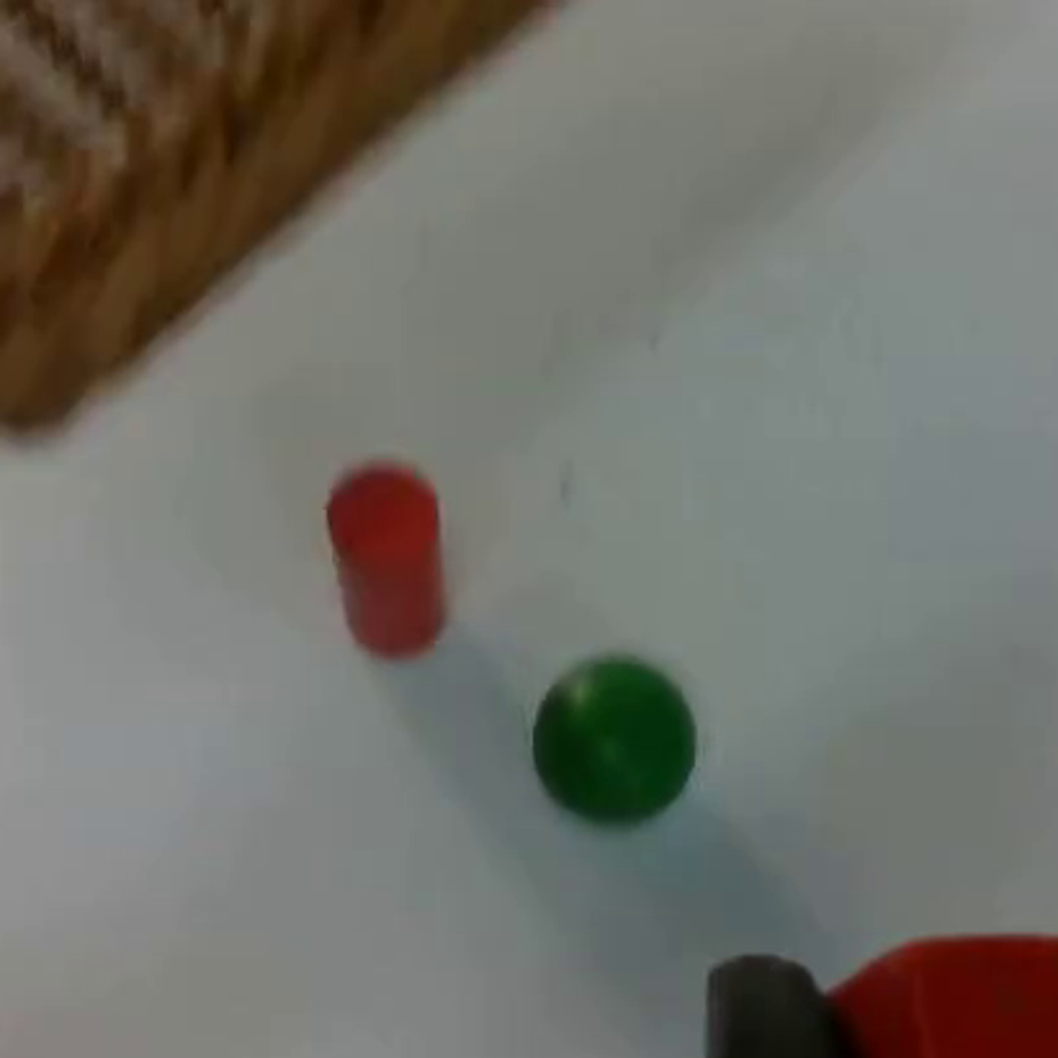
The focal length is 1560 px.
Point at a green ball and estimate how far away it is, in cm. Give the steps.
Position in the image: (613, 724)
Edge pixels: (615, 657), (615, 825)
Size in the image = 825 - 657 = 168 px
Real size ≈ 4.4 cm
Distance from the camera = focal length · real size / size in the image = 1560 · 4.4 / 168 = 40.9 cm
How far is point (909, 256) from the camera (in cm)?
51.4
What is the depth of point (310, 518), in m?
0.467
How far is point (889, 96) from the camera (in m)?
0.540
